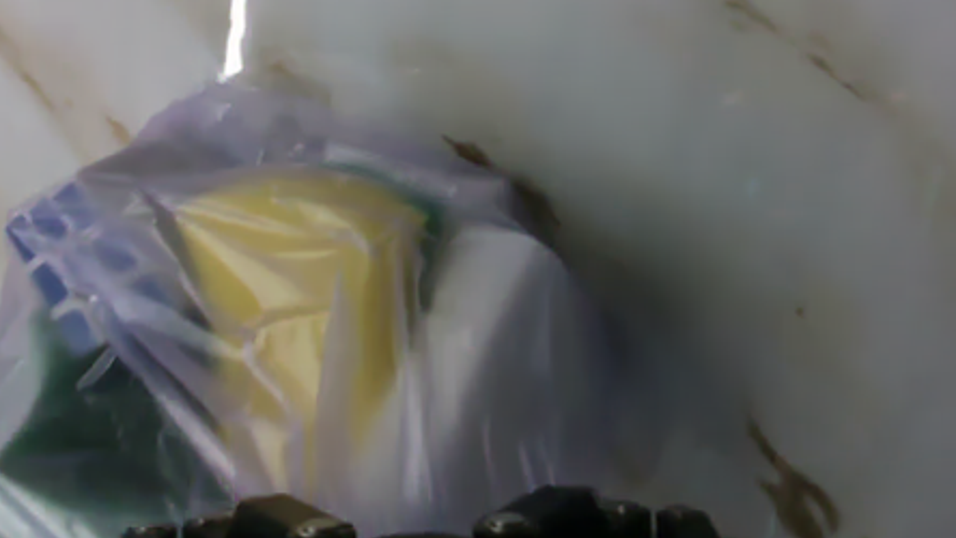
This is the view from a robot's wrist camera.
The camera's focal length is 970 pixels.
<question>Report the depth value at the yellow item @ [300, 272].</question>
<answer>0.23 m</answer>
